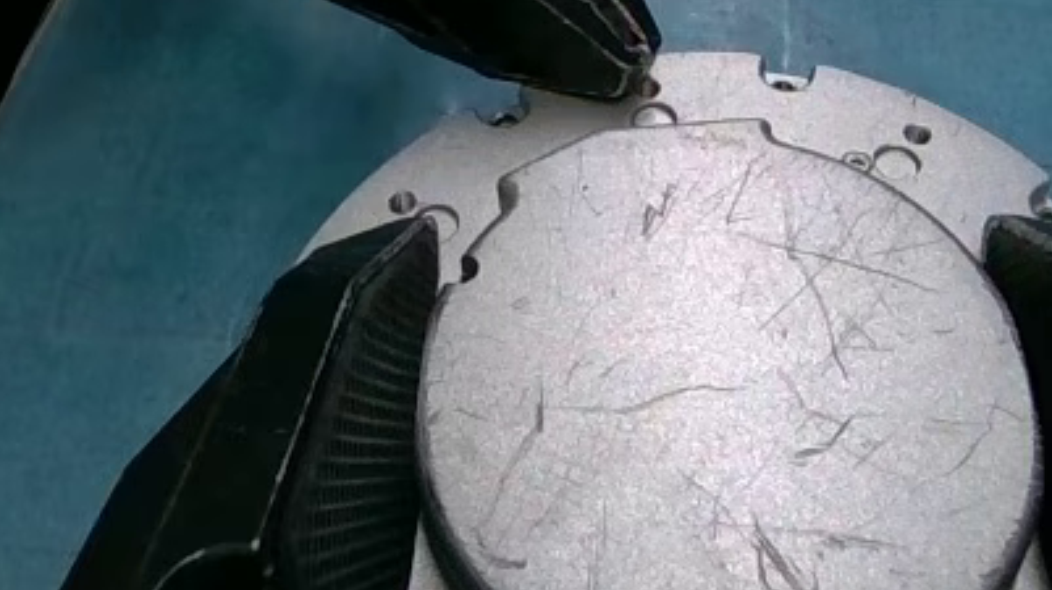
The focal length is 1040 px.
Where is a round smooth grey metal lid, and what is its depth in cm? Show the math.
Pixel: (725, 413)
Opposite edges: (446, 306), (1007, 581)
Size in the image = sqrt((1007 - 446)^2 + (581 - 306)^2) = 625 px
True size: about 4.9 cm
Distance = focal length * true size / size in the image = 1040 * 4.9 / 625 = 8.2 cm
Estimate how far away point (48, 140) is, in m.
0.172
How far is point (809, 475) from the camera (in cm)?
7.9
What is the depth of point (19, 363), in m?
0.147
